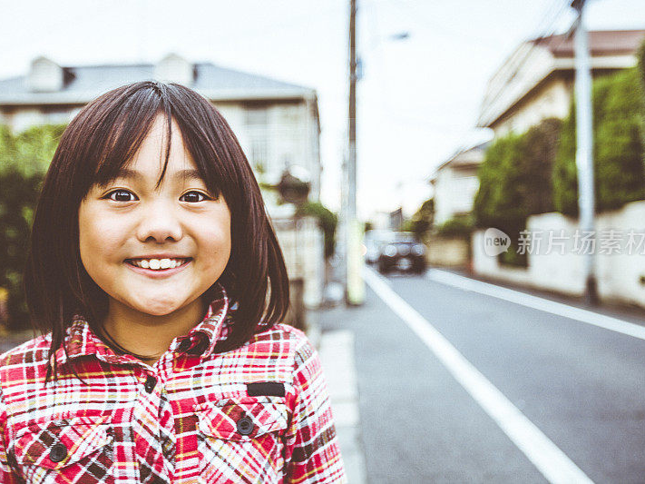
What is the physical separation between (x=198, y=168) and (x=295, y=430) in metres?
0.60

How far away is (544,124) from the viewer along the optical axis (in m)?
14.4

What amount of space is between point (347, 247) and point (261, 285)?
10.5 metres

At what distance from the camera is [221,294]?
1.06m

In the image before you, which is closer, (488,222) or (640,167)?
(640,167)

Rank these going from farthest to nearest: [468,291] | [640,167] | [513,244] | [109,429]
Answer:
[513,244], [468,291], [640,167], [109,429]

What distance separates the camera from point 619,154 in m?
8.85

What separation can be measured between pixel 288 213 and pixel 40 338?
314 inches

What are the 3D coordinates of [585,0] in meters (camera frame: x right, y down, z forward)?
(5.02, -4.60, 8.57)

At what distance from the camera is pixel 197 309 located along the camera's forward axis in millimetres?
1043

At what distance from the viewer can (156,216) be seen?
2.74 ft

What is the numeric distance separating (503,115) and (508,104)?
1.61ft

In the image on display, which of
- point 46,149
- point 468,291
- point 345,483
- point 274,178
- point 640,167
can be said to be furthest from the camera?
point 274,178

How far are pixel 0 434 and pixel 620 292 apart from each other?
1057cm

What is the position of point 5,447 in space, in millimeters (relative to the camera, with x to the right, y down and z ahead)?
(-641, 415, 908)

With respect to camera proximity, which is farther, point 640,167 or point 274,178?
point 274,178

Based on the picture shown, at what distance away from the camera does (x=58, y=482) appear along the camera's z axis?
0.87 metres

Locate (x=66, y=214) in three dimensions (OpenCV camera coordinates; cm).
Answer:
(-52, -6, 91)

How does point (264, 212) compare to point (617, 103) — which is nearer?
point (264, 212)

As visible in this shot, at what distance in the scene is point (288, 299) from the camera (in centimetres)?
121

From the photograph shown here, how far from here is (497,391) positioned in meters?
4.45

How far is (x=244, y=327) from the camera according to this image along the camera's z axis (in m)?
1.04

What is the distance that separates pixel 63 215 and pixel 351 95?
1156cm
